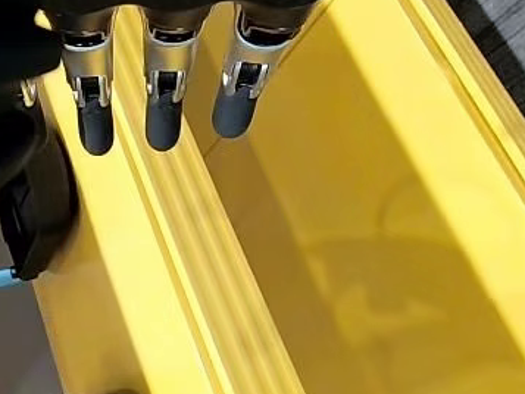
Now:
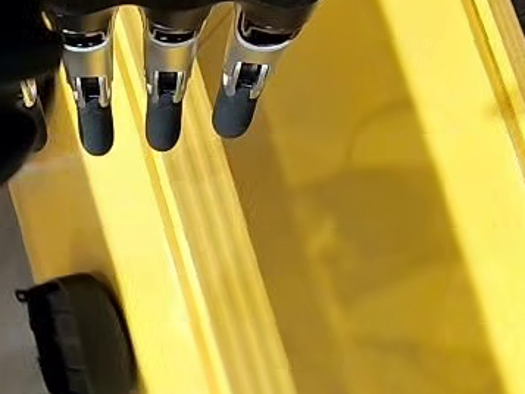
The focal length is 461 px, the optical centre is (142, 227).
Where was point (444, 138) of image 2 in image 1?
[471, 228]
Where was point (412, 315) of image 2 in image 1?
out of view
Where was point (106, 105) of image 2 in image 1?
on the gripper
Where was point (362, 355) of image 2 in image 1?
out of view
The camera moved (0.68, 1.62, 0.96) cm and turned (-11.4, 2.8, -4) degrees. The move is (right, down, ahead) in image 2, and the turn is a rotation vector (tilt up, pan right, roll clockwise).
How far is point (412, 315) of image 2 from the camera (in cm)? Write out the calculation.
In image 1: out of view, so can't triangulate
Estimated depth ≈ 52.7 cm
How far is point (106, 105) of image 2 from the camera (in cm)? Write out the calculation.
In image 1: it moves with the camera, so can't triangulate
Estimated depth ≈ 15.7 cm
